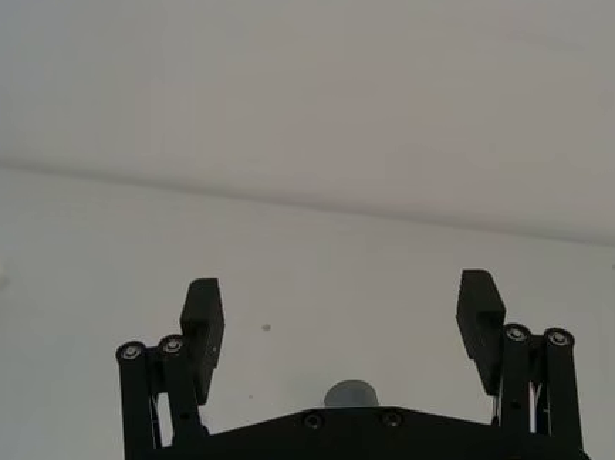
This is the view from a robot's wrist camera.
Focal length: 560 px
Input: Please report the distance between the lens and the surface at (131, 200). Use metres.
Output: Approximately 0.487 m.
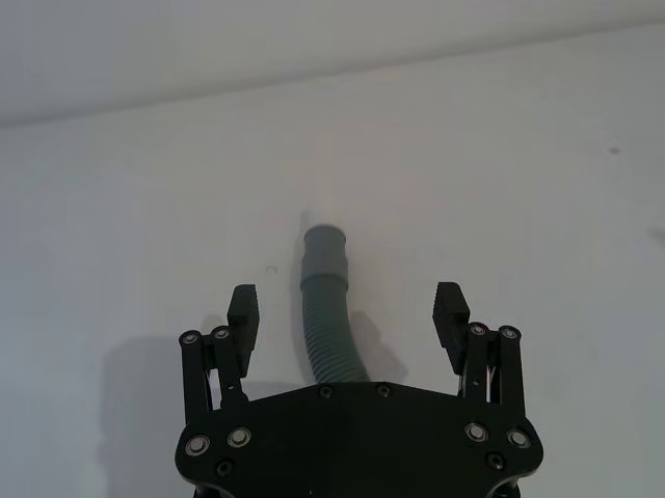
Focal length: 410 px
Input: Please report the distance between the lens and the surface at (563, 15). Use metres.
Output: Approximately 0.369 m.
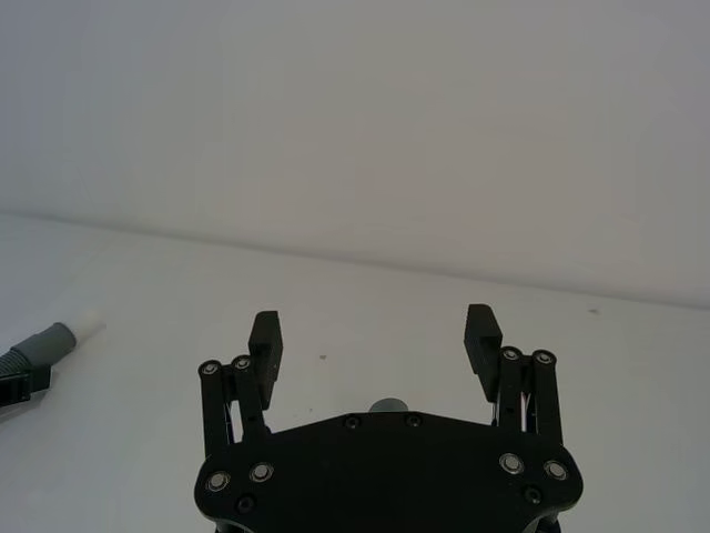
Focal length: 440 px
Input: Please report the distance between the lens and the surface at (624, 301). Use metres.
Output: Approximately 0.419 m.
